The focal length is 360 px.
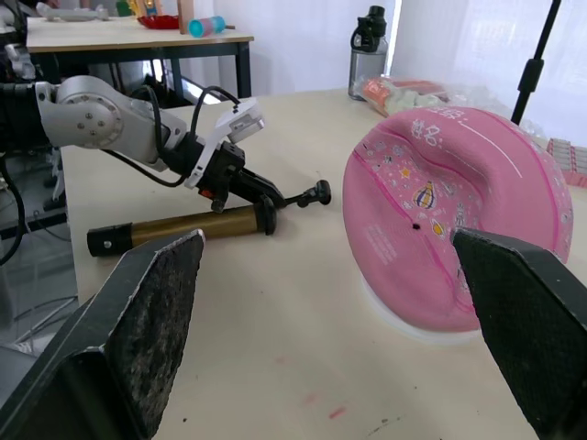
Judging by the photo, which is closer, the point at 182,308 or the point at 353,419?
the point at 182,308

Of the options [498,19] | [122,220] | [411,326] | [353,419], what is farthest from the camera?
[498,19]

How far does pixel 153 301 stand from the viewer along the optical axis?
69 millimetres

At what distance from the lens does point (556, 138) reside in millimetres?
611

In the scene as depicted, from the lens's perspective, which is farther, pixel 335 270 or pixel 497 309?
pixel 335 270

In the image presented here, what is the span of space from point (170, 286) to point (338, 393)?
205mm

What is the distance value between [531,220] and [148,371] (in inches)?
8.71

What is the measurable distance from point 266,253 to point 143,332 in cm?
30.5

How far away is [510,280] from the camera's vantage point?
0.246 ft

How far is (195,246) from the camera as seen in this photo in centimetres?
9.5

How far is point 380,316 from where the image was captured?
0.990 ft

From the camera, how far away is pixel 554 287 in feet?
0.21

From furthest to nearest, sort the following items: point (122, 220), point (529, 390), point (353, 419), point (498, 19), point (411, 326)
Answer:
1. point (498, 19)
2. point (122, 220)
3. point (411, 326)
4. point (353, 419)
5. point (529, 390)

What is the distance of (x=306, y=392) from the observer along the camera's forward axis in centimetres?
24.3

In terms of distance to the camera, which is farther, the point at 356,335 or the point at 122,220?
the point at 122,220

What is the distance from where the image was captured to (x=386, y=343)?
11.00 inches

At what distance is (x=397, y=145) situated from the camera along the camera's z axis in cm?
28.9

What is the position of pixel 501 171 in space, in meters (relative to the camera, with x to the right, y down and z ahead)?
(0.130, -0.027, 0.224)

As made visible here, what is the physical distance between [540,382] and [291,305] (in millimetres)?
253

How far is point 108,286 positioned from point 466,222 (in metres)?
0.23

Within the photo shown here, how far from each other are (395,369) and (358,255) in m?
0.09

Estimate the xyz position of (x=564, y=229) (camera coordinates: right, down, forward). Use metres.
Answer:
(0.168, 0.009, 0.220)

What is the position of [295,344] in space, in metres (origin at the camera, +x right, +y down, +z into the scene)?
(0.001, 0.099, 0.276)
